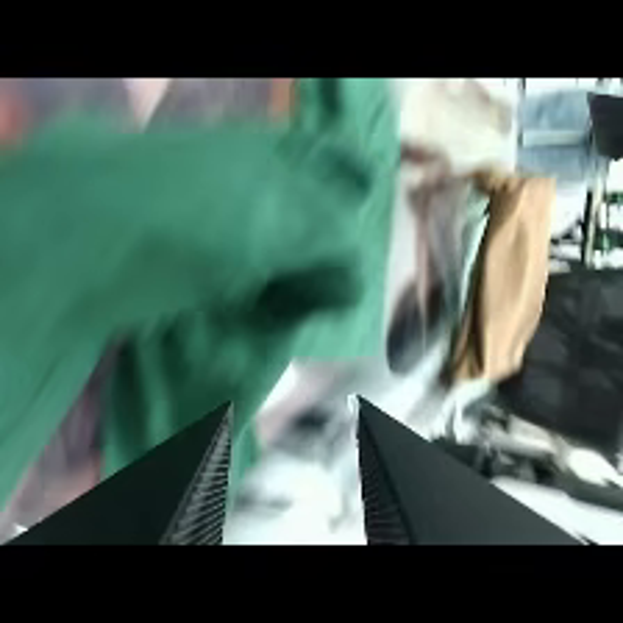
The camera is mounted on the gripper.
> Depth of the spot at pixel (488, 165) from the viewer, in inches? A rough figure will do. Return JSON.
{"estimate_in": 36}
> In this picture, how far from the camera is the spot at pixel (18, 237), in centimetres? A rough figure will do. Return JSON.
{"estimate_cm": 29}
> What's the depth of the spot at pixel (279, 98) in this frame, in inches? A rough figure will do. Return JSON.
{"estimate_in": 18}
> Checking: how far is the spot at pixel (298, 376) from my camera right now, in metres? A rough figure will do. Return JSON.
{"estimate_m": 0.56}
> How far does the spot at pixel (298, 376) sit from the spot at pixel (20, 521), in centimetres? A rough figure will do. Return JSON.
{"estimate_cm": 29}
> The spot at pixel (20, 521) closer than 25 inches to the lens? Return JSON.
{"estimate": true}
